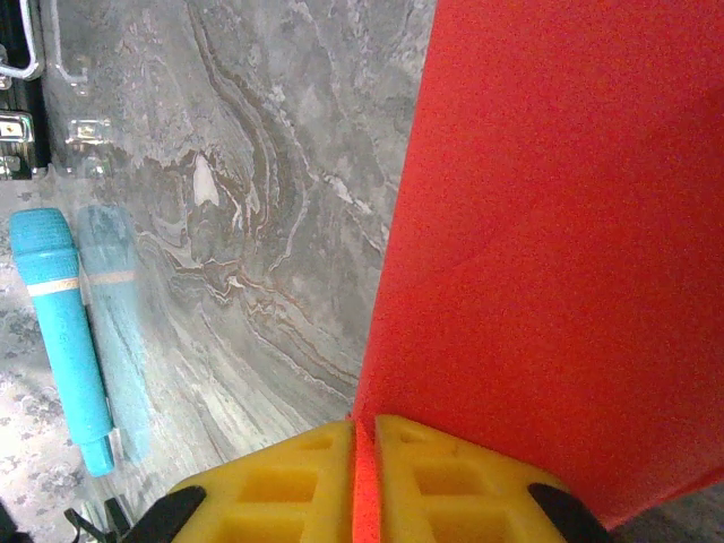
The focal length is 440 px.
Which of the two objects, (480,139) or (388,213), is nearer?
(480,139)

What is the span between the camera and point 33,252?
352 mm

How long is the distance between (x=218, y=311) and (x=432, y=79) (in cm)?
12.1

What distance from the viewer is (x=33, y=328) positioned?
1.924ft

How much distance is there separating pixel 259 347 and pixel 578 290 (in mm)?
106

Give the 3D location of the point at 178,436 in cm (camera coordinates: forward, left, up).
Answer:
(23.5, 9.9, -8.8)

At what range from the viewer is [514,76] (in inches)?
2.42

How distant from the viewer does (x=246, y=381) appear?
6.07 inches

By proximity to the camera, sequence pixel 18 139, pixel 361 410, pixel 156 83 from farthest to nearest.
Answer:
pixel 18 139 → pixel 156 83 → pixel 361 410

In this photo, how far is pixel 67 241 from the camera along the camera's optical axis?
1.212ft

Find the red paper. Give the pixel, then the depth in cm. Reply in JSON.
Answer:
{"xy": [566, 226], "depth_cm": 6.0}

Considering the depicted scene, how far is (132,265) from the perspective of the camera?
25.0cm

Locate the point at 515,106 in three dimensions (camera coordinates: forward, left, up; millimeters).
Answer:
(62, -21, 23)

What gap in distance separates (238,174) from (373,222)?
61 millimetres

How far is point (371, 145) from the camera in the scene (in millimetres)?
88

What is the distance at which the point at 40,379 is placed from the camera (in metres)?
0.598

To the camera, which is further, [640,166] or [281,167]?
[281,167]

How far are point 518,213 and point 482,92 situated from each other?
19mm
